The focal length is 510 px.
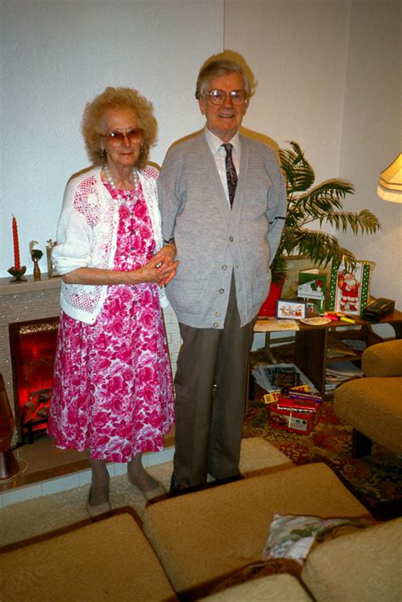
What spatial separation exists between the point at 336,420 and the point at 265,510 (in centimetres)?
150

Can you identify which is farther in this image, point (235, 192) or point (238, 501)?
point (235, 192)

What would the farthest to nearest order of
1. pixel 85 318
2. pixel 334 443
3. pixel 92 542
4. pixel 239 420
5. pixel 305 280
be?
1. pixel 305 280
2. pixel 334 443
3. pixel 239 420
4. pixel 85 318
5. pixel 92 542

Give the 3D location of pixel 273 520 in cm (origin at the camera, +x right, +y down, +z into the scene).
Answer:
(18, 54, 125)

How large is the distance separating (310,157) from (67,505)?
2.85 metres

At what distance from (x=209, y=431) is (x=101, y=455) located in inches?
18.5

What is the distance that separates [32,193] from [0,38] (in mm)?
617

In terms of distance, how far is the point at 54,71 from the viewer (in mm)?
2150

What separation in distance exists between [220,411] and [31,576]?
1.07 m

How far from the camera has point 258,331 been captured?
9.25 feet

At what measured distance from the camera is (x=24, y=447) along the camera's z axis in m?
2.35

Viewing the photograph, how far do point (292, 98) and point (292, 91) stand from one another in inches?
1.9

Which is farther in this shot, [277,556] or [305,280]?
[305,280]

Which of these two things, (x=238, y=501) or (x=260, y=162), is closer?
(x=238, y=501)

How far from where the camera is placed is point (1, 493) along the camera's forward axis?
81.9 inches

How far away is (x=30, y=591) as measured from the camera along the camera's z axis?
1194mm

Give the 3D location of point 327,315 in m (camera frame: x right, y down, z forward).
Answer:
(0.77, 0.09, 3.11)

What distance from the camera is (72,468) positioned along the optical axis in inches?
87.6

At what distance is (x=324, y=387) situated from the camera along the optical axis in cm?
309

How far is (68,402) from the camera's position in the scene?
1.90 meters

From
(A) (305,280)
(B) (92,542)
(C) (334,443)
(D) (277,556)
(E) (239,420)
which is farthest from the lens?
(A) (305,280)

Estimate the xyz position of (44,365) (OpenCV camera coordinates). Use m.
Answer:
(-0.75, 0.31, 2.45)

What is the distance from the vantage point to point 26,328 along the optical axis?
7.66 ft
